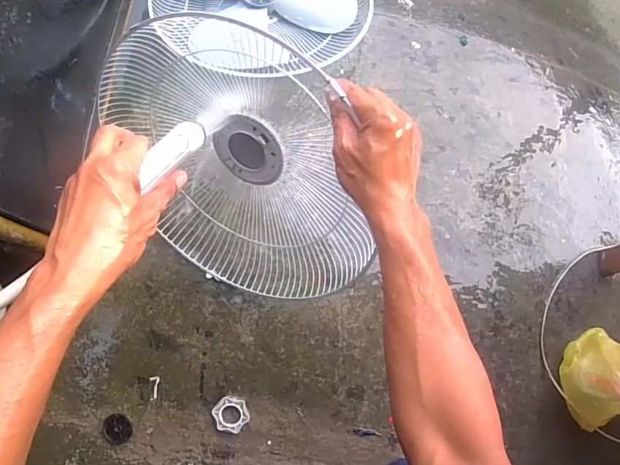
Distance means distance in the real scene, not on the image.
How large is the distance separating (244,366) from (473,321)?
0.391 metres

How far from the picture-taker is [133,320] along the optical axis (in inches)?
26.16

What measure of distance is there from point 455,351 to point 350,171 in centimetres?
17.8

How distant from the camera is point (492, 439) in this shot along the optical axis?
32.8 centimetres

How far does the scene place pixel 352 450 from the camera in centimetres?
65.3

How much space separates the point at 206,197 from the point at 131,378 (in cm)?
31.1

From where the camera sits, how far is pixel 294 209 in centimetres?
71.7

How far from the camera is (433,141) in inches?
30.93

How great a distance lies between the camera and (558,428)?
27.00 inches

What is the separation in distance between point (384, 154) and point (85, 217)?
0.810 feet

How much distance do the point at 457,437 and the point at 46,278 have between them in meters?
0.339

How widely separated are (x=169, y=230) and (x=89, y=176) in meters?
0.397

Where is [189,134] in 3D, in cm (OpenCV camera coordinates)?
(-9.8, -8.4, 36.1)

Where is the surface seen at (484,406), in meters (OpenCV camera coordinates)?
(0.153, 0.138, 0.338)

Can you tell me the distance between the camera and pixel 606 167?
0.805m

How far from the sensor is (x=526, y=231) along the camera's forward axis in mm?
756

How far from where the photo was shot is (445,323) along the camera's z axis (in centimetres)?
36.5

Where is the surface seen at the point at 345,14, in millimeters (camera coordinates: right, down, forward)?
(88, -429, 812)
